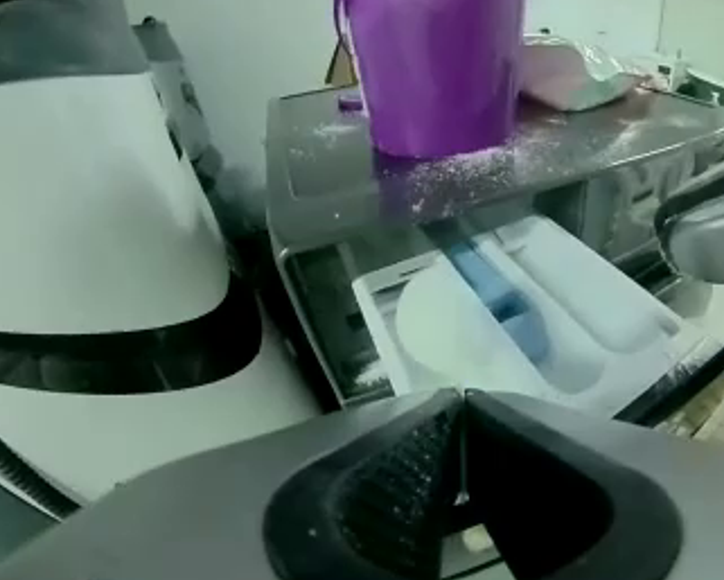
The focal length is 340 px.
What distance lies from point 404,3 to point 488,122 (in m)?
0.110

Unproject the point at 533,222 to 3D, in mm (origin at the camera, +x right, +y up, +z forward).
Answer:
(132, 50, 239)

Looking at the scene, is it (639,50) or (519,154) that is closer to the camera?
(519,154)

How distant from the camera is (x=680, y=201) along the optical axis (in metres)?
0.096

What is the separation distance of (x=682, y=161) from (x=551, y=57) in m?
0.189

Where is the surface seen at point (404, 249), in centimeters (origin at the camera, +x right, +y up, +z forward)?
(2.6, 2.5, 21.4)

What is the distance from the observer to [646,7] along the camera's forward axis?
271.8 centimetres

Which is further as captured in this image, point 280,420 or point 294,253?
point 280,420

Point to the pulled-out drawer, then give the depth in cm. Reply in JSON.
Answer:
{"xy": [598, 305], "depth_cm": 17.8}

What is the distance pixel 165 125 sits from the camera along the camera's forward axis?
42.0 centimetres

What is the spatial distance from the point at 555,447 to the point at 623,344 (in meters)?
0.126

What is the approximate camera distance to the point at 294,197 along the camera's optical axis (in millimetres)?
231

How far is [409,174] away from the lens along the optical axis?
0.747 ft

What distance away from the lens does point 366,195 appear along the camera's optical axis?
0.215m

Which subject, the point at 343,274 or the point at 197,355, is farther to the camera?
the point at 197,355

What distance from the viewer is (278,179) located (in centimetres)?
26.0

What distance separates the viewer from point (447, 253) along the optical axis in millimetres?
239

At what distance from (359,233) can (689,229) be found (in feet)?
0.506

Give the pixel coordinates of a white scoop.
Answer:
(436,314)
